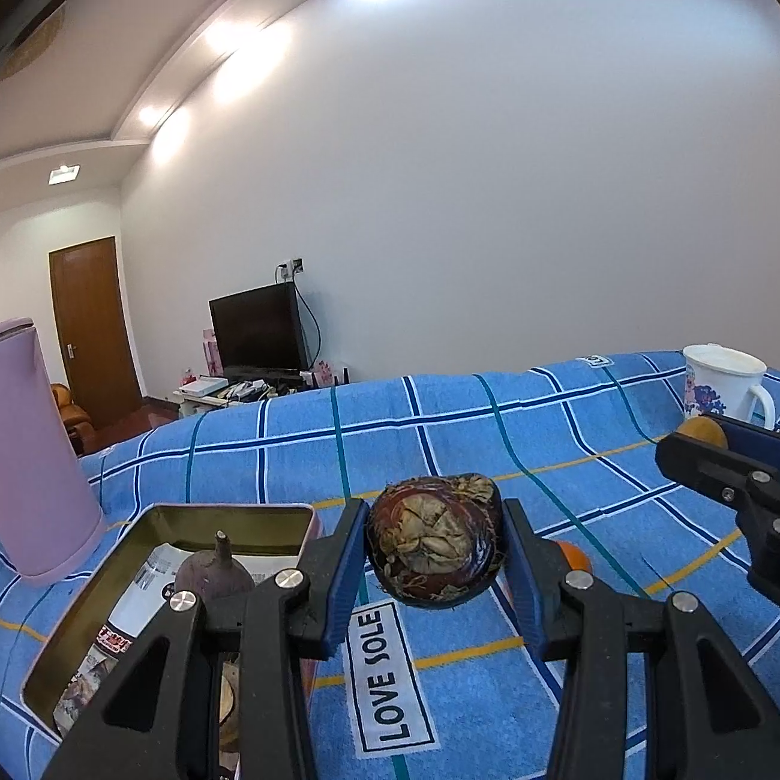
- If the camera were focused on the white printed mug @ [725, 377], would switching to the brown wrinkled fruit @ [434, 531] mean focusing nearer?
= yes
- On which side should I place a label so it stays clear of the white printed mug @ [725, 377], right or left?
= left
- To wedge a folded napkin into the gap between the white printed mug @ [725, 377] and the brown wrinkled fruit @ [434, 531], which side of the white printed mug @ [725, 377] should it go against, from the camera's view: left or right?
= left
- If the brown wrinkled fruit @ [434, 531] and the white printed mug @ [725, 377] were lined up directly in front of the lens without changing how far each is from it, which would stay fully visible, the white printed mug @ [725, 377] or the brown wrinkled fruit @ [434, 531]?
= the brown wrinkled fruit
